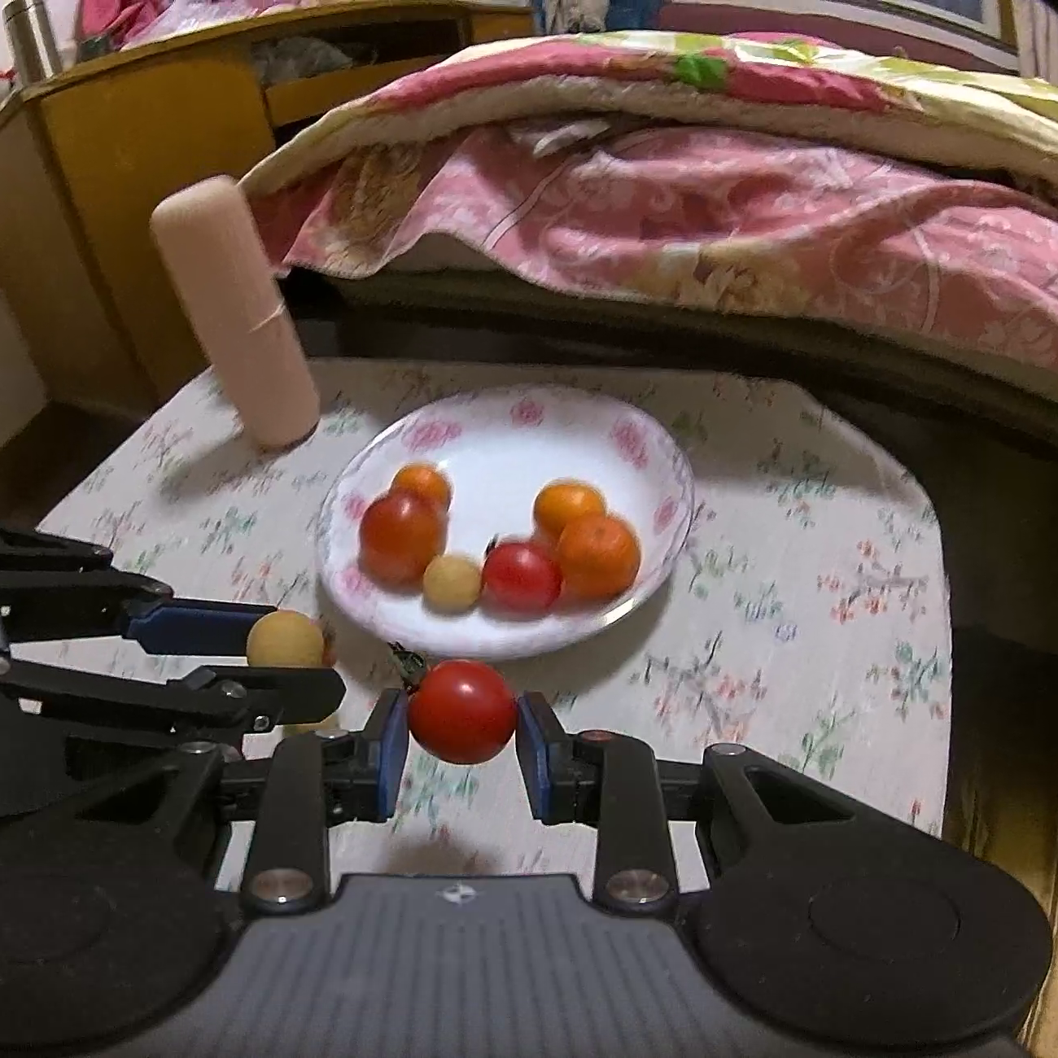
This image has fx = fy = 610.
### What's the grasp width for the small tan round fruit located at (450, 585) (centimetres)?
I'd say 2.6 cm.

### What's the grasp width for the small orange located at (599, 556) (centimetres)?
I'd say 3.5 cm.

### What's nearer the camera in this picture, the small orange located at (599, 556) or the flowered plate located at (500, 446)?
It looks like the small orange is nearer.

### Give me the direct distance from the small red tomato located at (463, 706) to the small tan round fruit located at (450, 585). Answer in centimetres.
Somewhere around 13.7 cm.

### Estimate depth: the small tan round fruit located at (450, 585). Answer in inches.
Roughly 10.6 in.

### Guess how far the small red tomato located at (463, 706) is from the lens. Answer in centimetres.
I'd say 13.3 cm.

